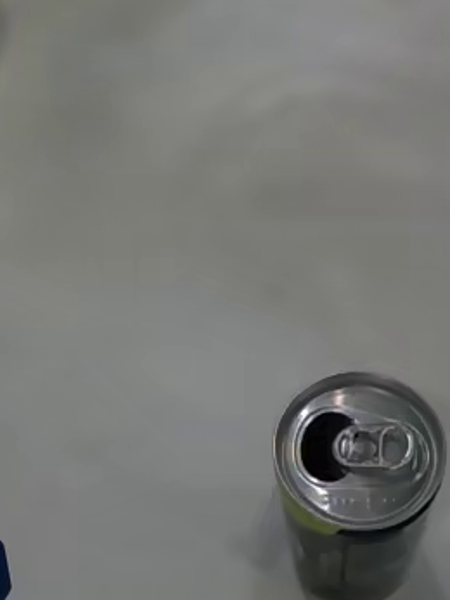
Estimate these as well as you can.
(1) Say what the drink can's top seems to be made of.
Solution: It seems to be made of shiny, silvery metal.
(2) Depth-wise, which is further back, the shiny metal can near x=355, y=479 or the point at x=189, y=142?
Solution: The point at x=189, y=142
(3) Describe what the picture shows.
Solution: An opened drink can with a silver top and pull tab stands on a plain greyish-white surface, with a bit of something dark blue at the lower left edge.
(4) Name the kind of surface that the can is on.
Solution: A plain, greyish-white surface
